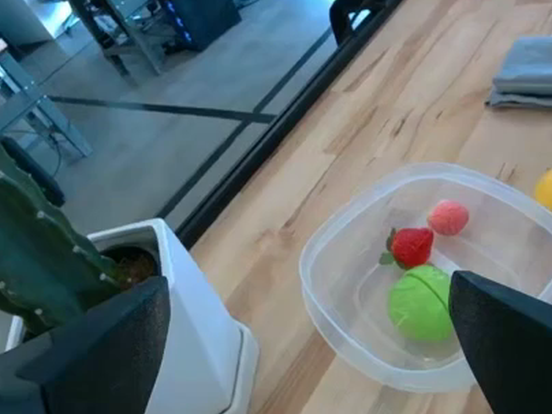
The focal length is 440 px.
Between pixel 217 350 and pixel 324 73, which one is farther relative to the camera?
pixel 324 73

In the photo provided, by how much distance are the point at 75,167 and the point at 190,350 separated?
319.2 cm

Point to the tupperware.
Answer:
[495,246]

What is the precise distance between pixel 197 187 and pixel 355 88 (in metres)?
1.803

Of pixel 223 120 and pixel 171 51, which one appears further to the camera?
pixel 171 51

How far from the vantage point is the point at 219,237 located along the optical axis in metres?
0.507

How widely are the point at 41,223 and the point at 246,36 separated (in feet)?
11.825

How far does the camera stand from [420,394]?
30.4 centimetres

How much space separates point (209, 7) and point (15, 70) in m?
1.684

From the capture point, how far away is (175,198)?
2332 mm

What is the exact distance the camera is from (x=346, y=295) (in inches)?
14.88

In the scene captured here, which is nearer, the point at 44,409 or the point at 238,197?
the point at 44,409

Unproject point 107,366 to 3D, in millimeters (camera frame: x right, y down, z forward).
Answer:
(-29, 27, 74)

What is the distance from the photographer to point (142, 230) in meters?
0.324

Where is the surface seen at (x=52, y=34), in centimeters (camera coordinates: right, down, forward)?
(-261.1, -201.0, 510.8)

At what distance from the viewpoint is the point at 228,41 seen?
11.964ft

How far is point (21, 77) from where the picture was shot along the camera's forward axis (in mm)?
2650

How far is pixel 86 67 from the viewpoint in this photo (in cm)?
483.9
